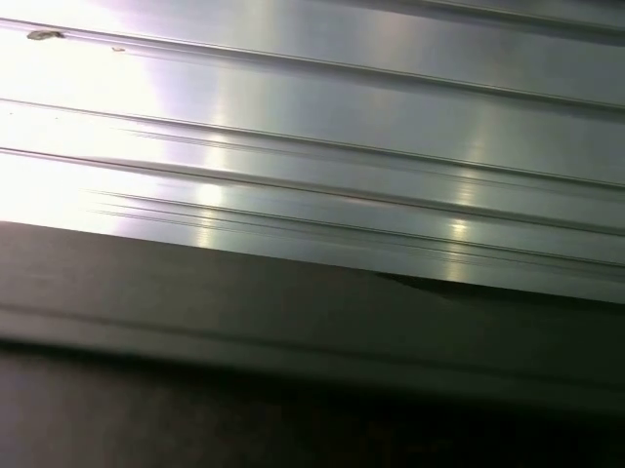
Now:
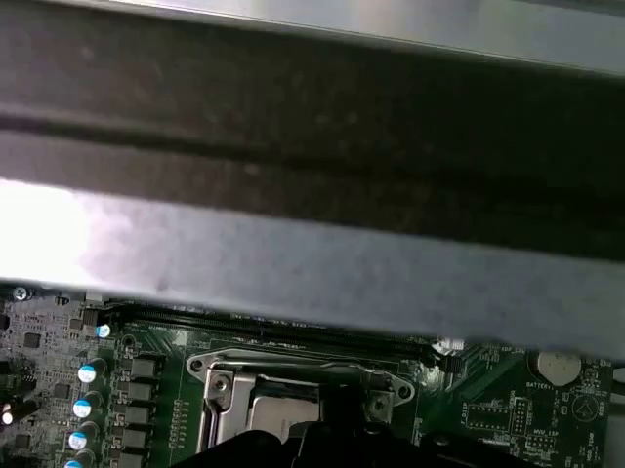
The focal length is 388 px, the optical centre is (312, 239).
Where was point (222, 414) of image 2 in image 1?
out of view
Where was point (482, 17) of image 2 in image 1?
[520, 54]
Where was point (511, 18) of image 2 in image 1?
[549, 55]
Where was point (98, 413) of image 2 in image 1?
out of view
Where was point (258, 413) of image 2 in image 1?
out of view
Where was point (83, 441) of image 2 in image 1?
out of view
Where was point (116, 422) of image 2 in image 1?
out of view
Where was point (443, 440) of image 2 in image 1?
out of view
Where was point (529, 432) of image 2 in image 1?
out of view
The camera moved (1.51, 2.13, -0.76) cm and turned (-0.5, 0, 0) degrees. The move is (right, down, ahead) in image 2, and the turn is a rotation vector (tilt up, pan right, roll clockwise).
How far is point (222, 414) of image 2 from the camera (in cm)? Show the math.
In image 1: out of view, so can't triangulate
Estimated depth ≈ 16.7 cm
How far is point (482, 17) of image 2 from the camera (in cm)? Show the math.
In image 1: (520, 54)
Lens distortion: small
Corrected for the turn = (520, 54) rotated by (0.5, 0, 0) degrees = (521, 50)
Shift in x = 521 - 482 = 39 px
Pixels from centre = 521 - 312 = 209 px
Depth = (focal length * move right - pixels from centre * move ahead) / shift = (388 * 1.51 - 209 * (-0.76)) / 39 = (585.88 - (-158.84)) / 39 = 744.72 / 39 = 19.1 cm
